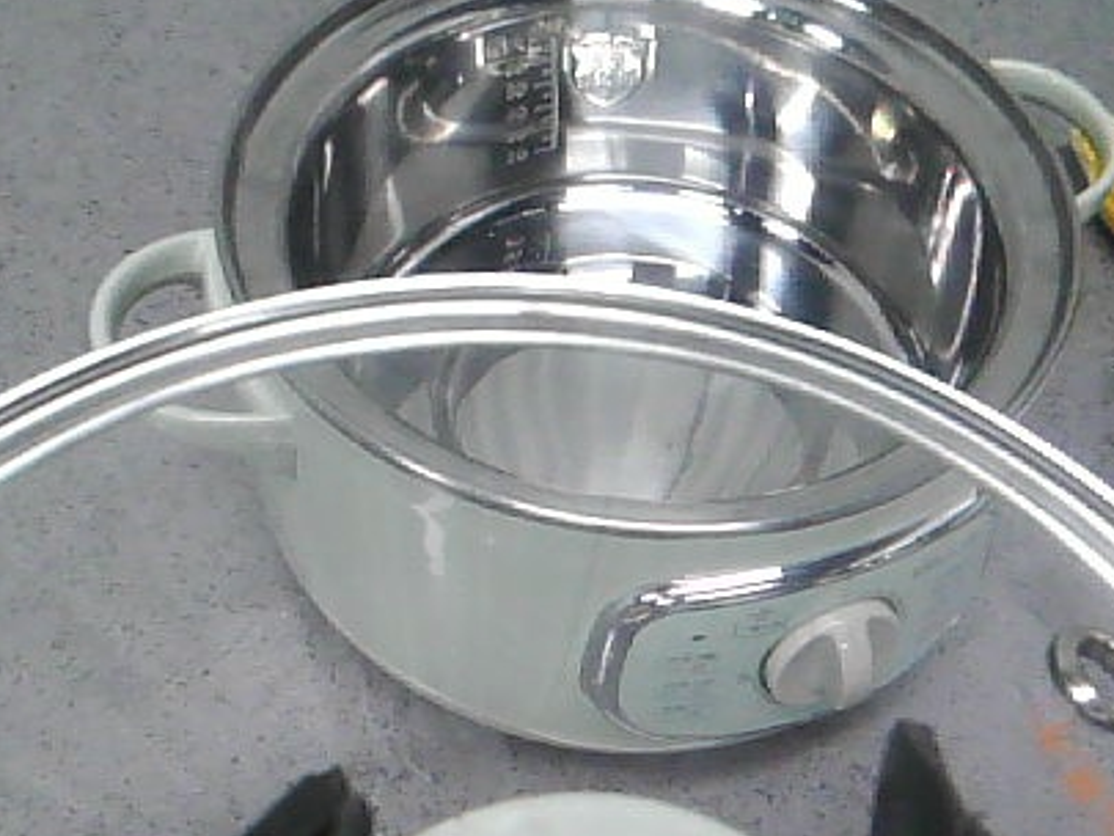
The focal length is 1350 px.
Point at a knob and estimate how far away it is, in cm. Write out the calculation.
Location: (829, 661)
Endpoints: (770, 692), (898, 628)
Span in the image = √((898 − 770)² + (692 − 628)²) = 143 px
True span ≈ 3.8 cm
Distance from the camera = focal length × true span ÷ span in the image = 1350 × 3.8 ÷ 143 = 35.9 cm
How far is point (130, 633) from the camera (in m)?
0.441
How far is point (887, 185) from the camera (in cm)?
44.8
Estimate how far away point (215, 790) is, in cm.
41.3
